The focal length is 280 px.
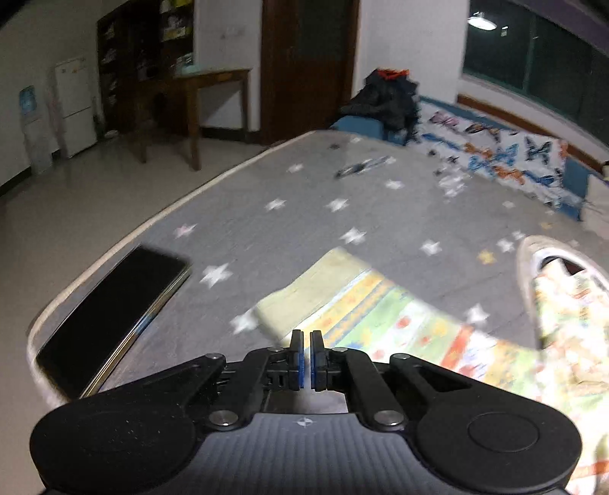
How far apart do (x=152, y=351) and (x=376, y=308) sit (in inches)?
6.86

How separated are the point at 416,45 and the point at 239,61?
61.30 inches

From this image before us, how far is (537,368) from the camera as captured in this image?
163 millimetres

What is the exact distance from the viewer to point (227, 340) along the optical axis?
195 mm

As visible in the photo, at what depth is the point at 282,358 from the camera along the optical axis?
111mm

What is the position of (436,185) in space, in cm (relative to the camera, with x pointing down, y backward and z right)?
(-14.2, -43.2, 22.1)

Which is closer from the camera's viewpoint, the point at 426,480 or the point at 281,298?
the point at 426,480

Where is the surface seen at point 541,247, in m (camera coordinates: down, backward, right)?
(-0.033, -0.325, 0.366)

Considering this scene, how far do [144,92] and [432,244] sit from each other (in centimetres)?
280.9

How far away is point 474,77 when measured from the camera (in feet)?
5.659

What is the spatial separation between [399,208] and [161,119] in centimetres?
347.0

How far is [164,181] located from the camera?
191.8 cm

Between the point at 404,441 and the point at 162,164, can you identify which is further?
the point at 162,164

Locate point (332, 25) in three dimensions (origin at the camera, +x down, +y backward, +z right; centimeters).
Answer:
(-191.9, -161.3, 20.6)

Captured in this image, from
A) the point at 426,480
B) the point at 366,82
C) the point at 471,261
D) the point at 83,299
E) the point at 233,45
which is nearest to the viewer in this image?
the point at 426,480

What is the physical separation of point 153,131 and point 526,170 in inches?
148.90

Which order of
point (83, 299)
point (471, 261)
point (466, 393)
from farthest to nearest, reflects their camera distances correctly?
point (471, 261), point (83, 299), point (466, 393)

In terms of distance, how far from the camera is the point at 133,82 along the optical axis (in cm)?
249.6

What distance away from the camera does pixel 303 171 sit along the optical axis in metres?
0.423

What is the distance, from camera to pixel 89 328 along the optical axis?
0.176 metres

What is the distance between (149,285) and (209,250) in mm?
72

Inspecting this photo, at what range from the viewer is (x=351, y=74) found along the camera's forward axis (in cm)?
177.4

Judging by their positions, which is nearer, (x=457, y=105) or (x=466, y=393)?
(x=466, y=393)
